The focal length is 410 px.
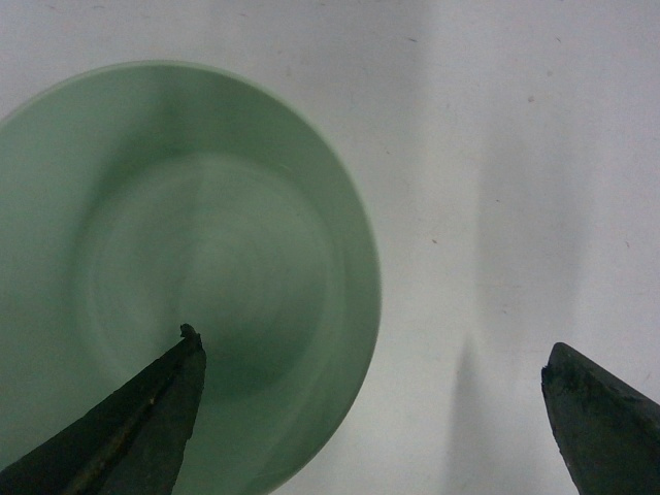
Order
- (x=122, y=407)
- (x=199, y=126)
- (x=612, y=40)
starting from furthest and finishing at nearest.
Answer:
(x=612, y=40), (x=199, y=126), (x=122, y=407)

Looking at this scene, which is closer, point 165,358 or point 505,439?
point 165,358

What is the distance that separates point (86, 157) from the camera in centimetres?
12.5

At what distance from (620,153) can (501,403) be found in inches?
3.96

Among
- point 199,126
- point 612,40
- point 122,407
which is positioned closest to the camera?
point 122,407

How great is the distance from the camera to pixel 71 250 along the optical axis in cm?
13.3

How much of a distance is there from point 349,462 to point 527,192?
11.5 cm

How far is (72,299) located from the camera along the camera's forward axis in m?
0.13

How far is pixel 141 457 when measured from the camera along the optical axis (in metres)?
0.07

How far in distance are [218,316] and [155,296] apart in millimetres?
23

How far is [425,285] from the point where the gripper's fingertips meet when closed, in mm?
52

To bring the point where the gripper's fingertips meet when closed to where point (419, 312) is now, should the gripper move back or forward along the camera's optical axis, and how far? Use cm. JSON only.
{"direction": "forward", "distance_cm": 4.5}

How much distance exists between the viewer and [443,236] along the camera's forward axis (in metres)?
0.15

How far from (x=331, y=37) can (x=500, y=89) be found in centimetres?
6.4

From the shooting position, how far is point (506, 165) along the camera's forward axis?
0.488ft

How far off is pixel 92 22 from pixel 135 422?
14.6cm

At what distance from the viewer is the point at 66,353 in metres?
0.13

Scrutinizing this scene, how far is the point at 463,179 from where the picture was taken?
14.8 cm

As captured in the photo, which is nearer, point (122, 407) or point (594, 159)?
point (122, 407)

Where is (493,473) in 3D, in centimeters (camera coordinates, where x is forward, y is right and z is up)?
(14.3, 5.4, -7.6)

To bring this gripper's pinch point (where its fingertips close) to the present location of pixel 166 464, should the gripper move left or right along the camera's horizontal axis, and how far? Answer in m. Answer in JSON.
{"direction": "left", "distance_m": 0.043}

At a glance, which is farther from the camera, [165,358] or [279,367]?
[279,367]

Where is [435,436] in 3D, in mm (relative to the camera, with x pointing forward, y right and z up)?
(144, 34, -63)

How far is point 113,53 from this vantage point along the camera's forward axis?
0.479 feet

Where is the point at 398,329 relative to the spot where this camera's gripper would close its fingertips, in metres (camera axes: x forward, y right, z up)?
(0.044, 0.013, -0.003)

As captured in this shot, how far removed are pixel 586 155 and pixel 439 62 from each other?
0.06m

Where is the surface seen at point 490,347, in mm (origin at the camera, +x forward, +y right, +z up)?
(146, 54, -32)
